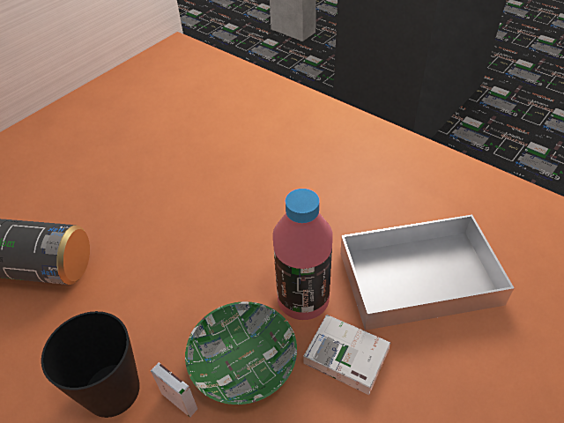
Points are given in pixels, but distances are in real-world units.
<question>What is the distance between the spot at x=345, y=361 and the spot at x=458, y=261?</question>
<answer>Around 18.9 cm</answer>
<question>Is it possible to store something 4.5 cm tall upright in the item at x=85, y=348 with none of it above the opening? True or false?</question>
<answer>True</answer>
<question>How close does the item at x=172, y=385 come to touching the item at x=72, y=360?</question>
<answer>Around 1.6 cm</answer>
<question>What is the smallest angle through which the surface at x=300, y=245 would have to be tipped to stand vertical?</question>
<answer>Around 27 degrees</answer>
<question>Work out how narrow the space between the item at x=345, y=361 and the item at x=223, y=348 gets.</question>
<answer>Around 1.1 cm</answer>
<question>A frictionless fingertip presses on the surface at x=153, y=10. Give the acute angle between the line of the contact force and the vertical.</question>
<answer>Around 90 degrees</answer>
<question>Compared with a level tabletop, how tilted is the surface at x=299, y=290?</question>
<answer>Around 90 degrees</answer>
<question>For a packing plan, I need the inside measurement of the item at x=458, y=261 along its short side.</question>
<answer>Around 9.8 cm</answer>
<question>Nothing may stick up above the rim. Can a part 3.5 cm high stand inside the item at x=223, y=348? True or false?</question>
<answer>False</answer>
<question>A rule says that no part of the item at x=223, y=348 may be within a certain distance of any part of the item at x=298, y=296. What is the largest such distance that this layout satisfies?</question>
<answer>Around 1.6 cm</answer>
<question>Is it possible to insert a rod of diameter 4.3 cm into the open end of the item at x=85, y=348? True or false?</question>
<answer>True</answer>
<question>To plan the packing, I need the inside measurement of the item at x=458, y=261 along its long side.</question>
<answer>Around 14.9 cm</answer>
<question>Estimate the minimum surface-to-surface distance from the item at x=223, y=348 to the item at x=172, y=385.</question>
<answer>Around 0.8 cm</answer>
